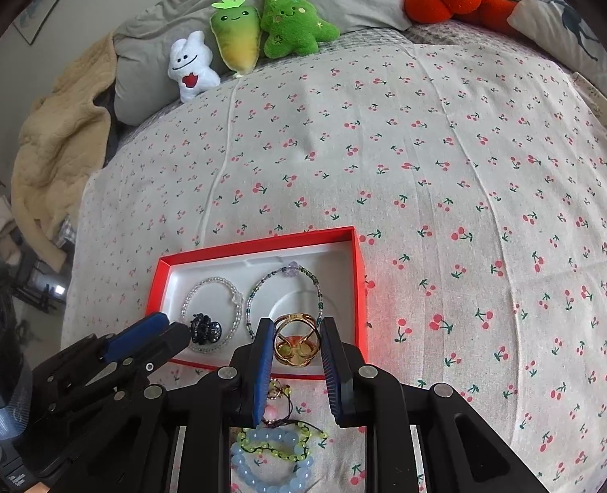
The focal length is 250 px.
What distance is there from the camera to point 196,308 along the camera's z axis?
192 mm

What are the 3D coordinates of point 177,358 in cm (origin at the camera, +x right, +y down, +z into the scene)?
(-10.3, 9.1, 17.0)

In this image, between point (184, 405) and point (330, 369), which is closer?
point (184, 405)

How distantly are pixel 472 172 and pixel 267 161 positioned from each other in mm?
227

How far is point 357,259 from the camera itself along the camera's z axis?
0.476ft

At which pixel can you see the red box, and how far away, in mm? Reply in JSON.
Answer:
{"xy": [257, 242], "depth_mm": 176}

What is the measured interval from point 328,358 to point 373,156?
0.22 meters

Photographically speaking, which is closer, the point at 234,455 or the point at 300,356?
the point at 300,356

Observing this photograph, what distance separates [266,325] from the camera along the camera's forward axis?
10.5 cm

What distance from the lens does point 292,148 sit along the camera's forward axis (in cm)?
28.3

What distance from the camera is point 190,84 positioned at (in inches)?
17.83

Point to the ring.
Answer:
(297, 337)

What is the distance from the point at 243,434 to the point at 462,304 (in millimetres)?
196

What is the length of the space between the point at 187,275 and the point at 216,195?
0.12 meters

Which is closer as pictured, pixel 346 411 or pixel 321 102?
pixel 346 411

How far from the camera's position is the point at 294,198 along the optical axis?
9.43 inches

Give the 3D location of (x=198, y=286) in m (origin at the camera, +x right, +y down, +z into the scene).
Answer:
(-0.091, 0.034, 0.201)

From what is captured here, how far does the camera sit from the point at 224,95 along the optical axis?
35.8 centimetres

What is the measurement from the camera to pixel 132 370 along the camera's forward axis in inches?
3.72
